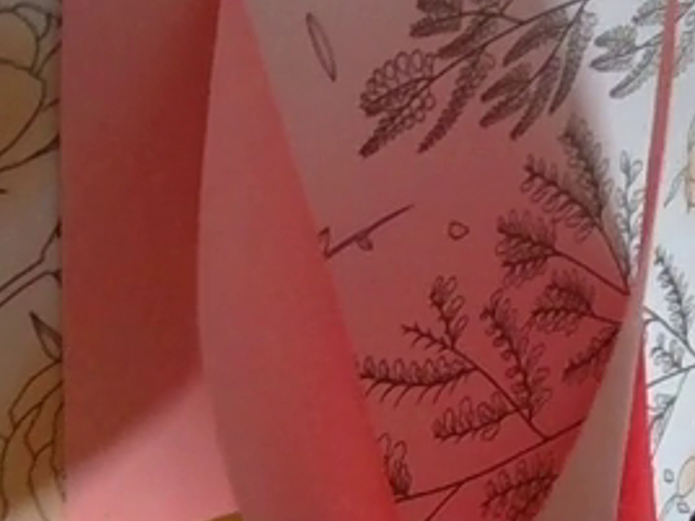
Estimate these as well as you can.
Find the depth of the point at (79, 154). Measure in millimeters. 99
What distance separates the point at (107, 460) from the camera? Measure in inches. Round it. 4
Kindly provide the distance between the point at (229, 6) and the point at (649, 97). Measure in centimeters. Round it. 9
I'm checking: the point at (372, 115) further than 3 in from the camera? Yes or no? Yes
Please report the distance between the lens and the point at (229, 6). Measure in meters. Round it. 0.11
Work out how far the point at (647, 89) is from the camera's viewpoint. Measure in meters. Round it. 0.17
